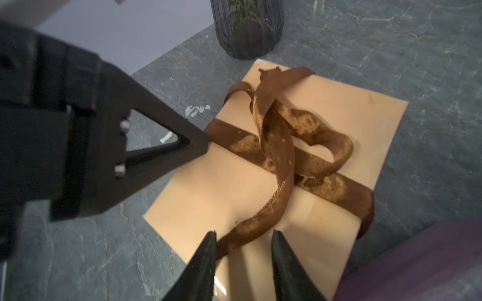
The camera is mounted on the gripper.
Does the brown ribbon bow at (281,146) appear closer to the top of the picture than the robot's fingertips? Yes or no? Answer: Yes.
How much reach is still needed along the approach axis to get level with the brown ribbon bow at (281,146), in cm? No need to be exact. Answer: Roughly 4cm ahead of the tips.
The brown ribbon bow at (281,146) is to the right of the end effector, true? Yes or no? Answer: Yes.
